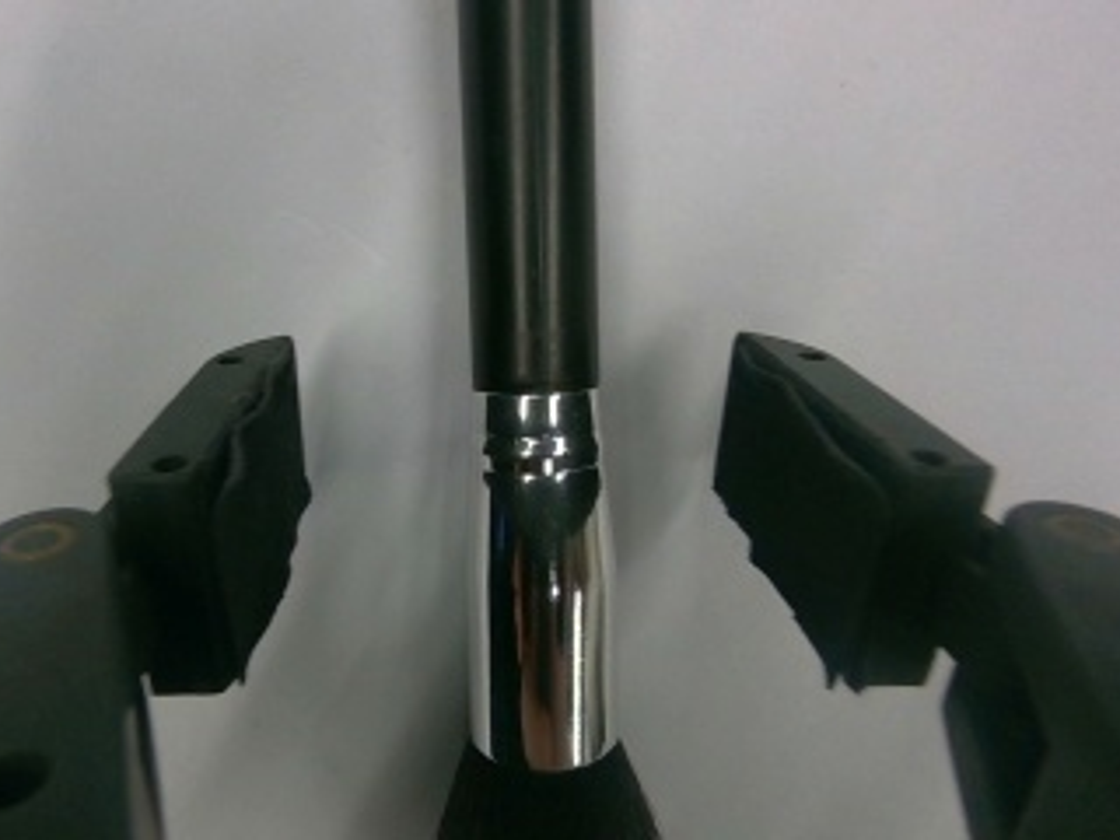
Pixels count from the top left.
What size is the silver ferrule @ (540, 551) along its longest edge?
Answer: Approximately 1.9 in.
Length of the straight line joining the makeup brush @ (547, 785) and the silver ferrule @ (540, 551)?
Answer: Approximately 1.3 in.
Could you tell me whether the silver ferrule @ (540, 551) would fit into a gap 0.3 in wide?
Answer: no
